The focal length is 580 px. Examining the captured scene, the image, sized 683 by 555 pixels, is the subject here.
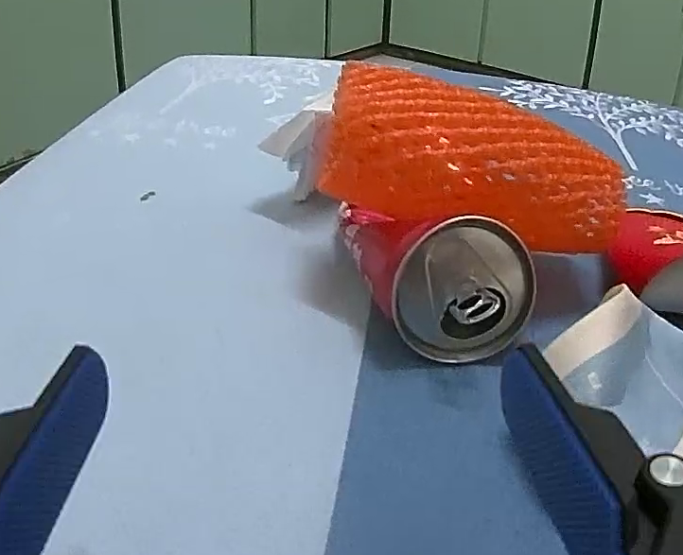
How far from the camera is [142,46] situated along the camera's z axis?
1.491 m

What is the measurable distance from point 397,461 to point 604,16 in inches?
85.50

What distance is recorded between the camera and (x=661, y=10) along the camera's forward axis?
1.696 m

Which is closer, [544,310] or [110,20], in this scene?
[544,310]

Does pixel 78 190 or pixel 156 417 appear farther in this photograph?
pixel 78 190

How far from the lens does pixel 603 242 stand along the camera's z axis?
0.227 metres

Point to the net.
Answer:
(452,162)

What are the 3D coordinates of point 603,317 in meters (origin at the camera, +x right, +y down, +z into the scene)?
(0.087, 0.015, 0.180)

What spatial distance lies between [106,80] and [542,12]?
161.0cm

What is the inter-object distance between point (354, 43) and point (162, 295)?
229.6 centimetres

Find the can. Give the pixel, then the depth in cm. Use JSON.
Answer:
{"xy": [458, 285], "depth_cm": 20.0}

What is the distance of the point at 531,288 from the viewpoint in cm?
20.0

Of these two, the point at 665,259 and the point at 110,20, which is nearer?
the point at 665,259

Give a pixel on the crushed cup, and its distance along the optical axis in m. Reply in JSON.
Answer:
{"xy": [632, 370], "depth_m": 0.183}

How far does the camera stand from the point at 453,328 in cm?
20.5

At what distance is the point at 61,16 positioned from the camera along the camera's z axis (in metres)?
1.250

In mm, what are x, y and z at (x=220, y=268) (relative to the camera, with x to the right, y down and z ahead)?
(-53, -3, 254)

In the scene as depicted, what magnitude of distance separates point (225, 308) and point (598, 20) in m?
2.147

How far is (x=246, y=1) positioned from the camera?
1704 millimetres

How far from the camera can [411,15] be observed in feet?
7.677
